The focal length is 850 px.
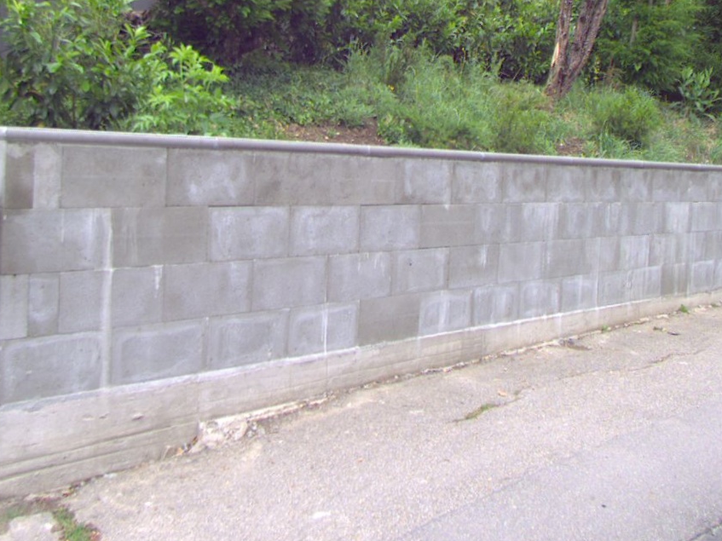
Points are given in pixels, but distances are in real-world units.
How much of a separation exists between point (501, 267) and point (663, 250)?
218 centimetres

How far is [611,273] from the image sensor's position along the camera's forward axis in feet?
21.2

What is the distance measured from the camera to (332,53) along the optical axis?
849cm

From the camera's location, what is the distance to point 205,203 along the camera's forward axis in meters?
3.85

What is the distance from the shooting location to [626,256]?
259 inches

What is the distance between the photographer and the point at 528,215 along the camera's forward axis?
565cm

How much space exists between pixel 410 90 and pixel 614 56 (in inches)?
216

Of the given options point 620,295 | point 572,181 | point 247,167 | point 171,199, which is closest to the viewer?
point 171,199

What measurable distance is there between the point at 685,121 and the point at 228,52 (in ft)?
26.2

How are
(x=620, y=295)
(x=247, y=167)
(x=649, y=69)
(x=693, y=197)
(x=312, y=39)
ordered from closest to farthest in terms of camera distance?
(x=247, y=167) < (x=620, y=295) < (x=693, y=197) < (x=312, y=39) < (x=649, y=69)

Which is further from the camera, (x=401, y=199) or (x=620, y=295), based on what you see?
(x=620, y=295)

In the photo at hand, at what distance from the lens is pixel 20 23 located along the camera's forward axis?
4570 mm

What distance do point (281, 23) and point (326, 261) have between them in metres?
3.76

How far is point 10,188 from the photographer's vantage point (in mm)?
3218

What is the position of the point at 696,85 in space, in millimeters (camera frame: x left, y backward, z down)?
(-5141, -13121, -2742)

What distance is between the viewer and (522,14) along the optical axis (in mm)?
11239

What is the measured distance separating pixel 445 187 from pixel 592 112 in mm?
5433

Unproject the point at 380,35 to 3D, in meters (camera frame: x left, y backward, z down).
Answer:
(-0.22, -9.33, -2.54)

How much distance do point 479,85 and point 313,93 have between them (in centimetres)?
250

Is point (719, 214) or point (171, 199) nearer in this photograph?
point (171, 199)

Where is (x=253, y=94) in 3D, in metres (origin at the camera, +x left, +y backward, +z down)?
(0.86, -6.66, -1.35)

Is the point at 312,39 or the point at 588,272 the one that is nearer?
the point at 588,272

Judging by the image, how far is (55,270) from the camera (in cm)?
339
